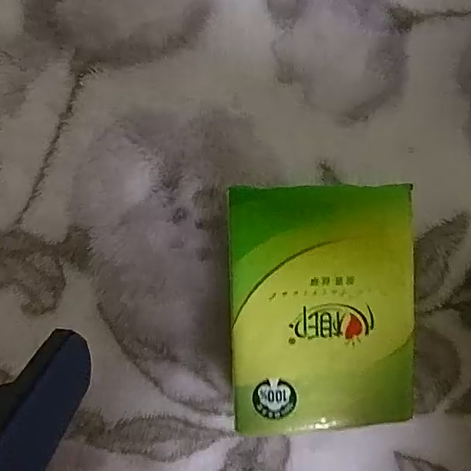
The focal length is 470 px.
Of the two upright gridlines in a rule-of-thirds overlay, which one, right or left, is more distant from the green tissue pack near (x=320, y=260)? left
For the green tissue pack to be kept by the crop, which half of the frame should be trimmed off, right or left? left
